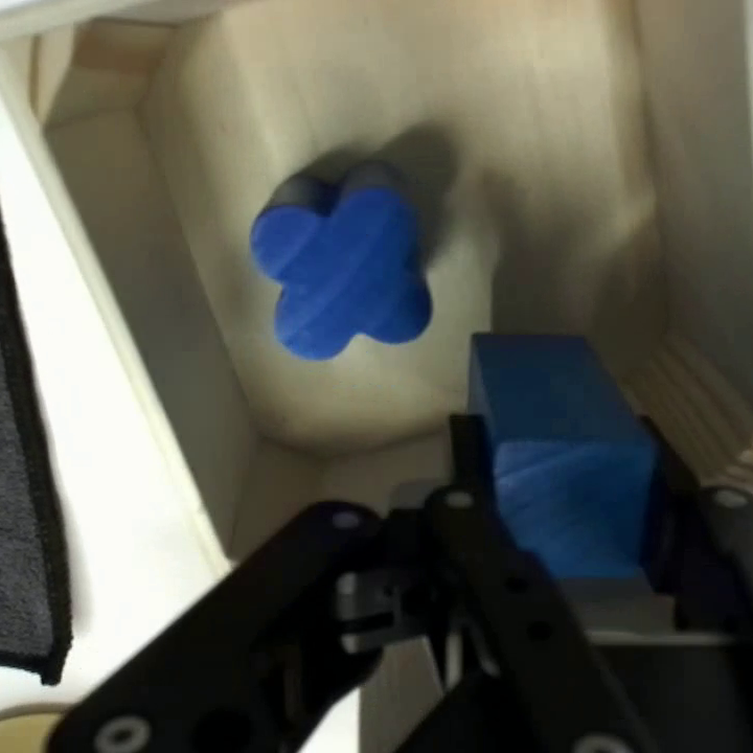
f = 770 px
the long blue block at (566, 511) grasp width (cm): 3
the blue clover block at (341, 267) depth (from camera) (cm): 16
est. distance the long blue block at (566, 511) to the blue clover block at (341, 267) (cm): 7
